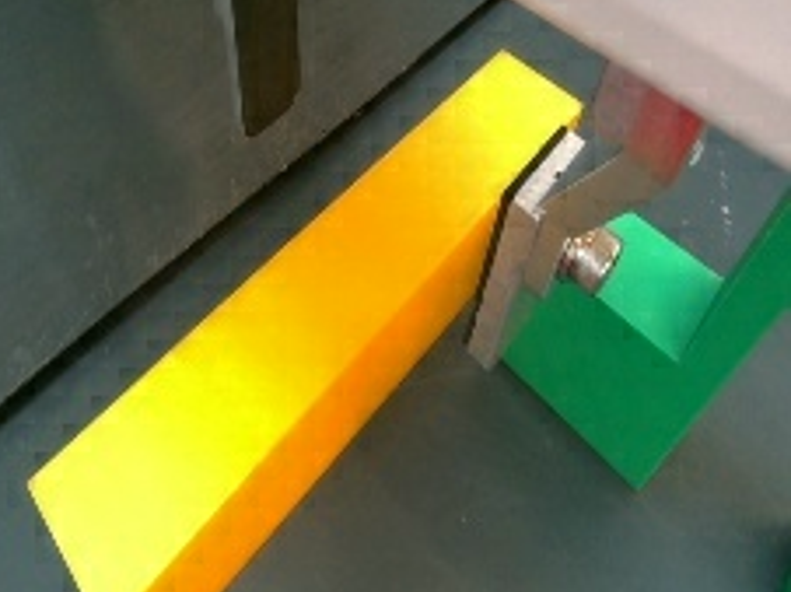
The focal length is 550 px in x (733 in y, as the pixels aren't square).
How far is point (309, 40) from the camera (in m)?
0.226
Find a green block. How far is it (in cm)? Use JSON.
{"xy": [631, 366], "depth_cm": 15.2}
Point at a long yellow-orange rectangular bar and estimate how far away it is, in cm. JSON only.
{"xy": [162, 499], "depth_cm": 13.2}
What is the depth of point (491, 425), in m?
0.182
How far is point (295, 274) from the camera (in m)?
0.163
